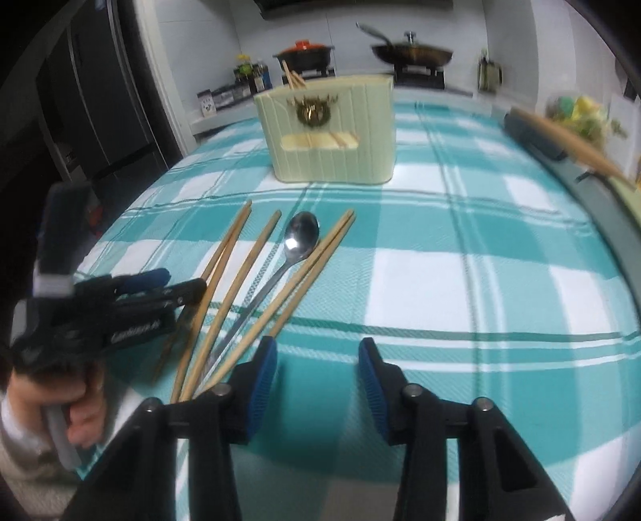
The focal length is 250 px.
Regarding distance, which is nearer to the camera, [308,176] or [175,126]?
[308,176]

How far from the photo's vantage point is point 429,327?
14.9cm

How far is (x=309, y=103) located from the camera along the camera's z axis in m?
0.214

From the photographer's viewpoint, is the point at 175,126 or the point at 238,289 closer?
the point at 238,289

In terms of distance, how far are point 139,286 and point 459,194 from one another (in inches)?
13.78

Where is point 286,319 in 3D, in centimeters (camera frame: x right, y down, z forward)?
(-2.1, 3.0, 17.1)

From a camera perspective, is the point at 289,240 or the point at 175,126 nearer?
the point at 289,240

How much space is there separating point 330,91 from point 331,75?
0.855m

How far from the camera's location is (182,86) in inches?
23.68

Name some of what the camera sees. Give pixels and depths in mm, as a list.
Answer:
- chopsticks (240, 276): 198 mm

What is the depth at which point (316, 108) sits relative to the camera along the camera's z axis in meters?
0.216

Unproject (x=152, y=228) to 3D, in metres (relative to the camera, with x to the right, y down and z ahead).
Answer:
(-0.251, -0.075, 0.310)

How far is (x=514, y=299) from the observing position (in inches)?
5.69

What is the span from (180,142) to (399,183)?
83.8 cm

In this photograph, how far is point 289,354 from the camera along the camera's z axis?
0.507 ft

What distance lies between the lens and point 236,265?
0.217 metres

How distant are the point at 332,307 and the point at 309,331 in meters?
0.024

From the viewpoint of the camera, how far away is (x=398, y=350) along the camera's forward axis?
14.3 centimetres
